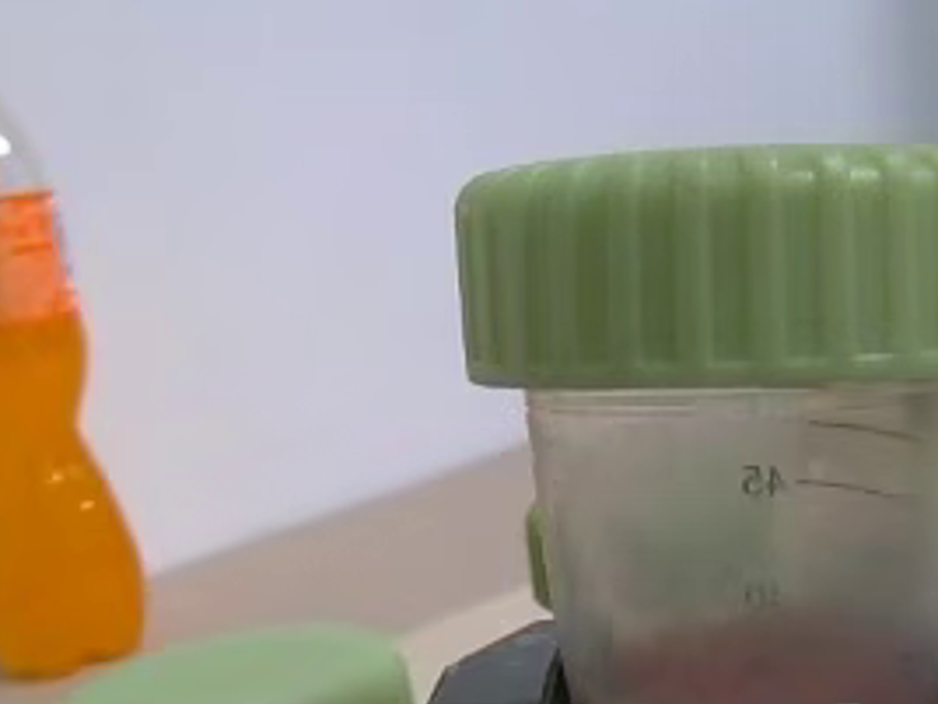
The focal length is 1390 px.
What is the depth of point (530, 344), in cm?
7.3
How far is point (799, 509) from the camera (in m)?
0.07
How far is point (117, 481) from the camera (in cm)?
63.2
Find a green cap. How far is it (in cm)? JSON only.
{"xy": [757, 264], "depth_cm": 6.7}
